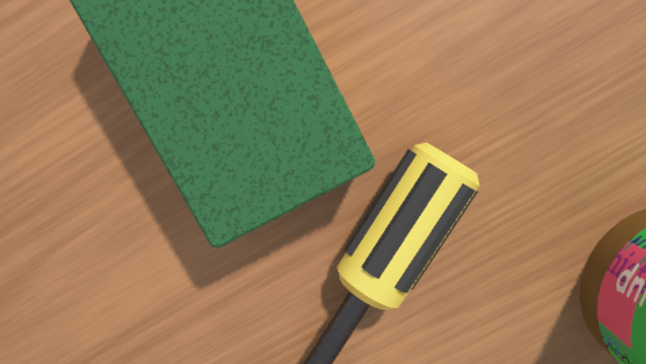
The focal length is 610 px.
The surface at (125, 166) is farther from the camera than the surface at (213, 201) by 3.3 cm.
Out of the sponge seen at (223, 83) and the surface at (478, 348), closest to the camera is the sponge seen at (223, 83).
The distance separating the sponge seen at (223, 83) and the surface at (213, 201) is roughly 3.6 cm.
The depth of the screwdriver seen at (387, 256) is 19.6 cm.
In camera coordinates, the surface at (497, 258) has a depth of 22.4 cm.
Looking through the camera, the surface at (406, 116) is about 21.6 cm away.
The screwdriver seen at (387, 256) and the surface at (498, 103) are 6.9 cm apart.
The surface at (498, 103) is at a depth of 21.5 cm.
